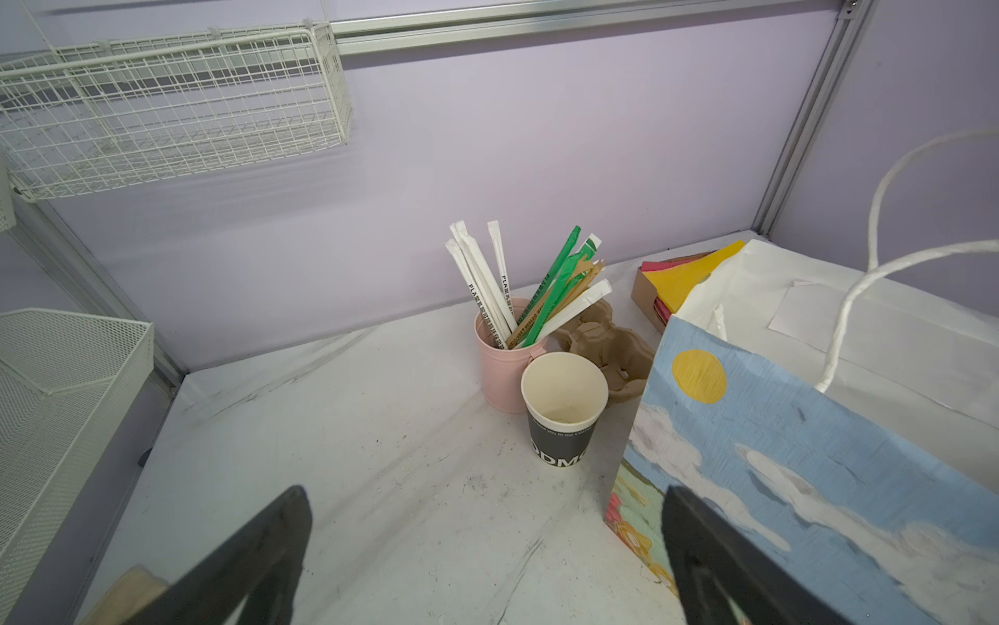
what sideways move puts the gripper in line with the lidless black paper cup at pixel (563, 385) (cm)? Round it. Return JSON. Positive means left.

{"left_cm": -9}

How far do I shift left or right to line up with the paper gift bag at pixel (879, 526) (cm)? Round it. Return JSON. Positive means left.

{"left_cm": -17}

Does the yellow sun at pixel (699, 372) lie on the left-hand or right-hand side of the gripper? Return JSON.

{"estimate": "right"}

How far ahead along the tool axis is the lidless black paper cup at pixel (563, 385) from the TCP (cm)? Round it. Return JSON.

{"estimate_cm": 27}

